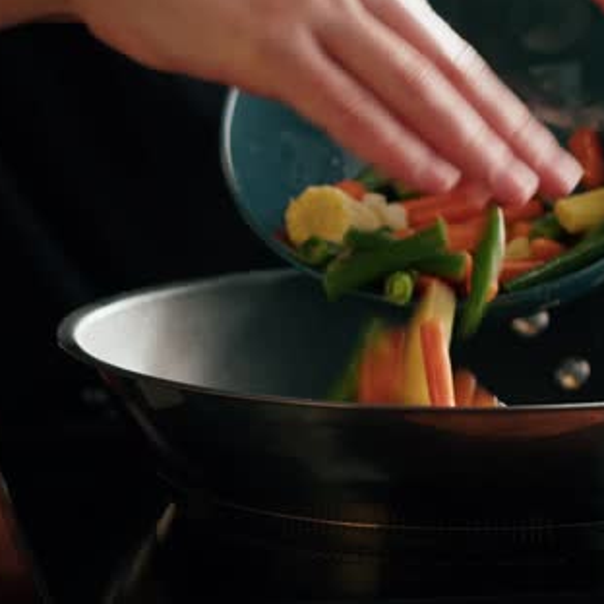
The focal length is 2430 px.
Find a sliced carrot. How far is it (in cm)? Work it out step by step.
Location: (438, 364)
Endpoints: (430, 320), (444, 407)
Span in the image = sqrt((444 - 430)**2 + (407 - 320)**2) = 88 px
Physical span ~ 3.4 cm
Distance = focal length * physical span / span in the image = 2430 * 3.4 / 88 = 93.9 cm
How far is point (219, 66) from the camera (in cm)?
87.8
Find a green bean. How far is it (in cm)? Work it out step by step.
Location: (484, 270)
Endpoints: (467, 335), (500, 208)
Span in the image = sqrt((500 - 467)**2 + (335 - 208)**2) = 131 px
Physical span ~ 5.2 cm
Distance = focal length * physical span / span in the image = 2430 * 5.2 / 131 = 96.5 cm
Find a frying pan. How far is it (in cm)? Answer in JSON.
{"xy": [455, 461], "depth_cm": 81.9}
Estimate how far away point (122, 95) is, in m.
1.424
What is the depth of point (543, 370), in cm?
101.7
